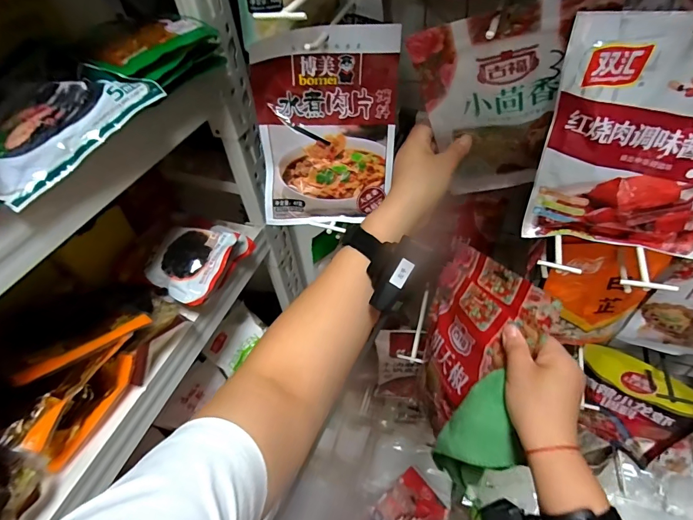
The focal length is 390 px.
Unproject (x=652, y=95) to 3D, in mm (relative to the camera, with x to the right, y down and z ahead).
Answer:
(234, -126, 300)

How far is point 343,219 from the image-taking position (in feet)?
1.503

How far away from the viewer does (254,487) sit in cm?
24.5

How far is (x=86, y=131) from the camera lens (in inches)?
15.02

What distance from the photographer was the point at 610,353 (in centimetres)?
63.5

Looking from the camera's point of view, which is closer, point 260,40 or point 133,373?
point 260,40

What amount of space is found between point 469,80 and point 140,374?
541 millimetres

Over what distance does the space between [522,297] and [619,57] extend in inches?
8.89

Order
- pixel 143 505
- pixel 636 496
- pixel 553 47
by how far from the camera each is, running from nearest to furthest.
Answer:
pixel 143 505 → pixel 553 47 → pixel 636 496

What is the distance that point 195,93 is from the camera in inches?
19.79

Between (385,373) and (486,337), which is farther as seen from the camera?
(385,373)

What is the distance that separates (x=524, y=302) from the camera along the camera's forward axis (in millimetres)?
409

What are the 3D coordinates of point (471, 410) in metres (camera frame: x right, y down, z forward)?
(0.129, 0.156, 0.405)

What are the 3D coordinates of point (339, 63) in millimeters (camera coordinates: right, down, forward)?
(-7, -190, 378)

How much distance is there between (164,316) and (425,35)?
502 millimetres

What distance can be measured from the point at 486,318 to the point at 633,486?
2.687ft

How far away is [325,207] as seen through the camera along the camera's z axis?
44.6cm

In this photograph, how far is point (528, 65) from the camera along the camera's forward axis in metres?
0.345

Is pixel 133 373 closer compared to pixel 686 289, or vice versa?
pixel 686 289

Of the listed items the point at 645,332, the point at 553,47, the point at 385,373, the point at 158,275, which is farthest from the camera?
the point at 385,373

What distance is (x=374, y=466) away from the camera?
103.7 centimetres

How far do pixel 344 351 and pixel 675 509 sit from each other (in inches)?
41.83

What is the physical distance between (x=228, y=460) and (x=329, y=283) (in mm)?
164
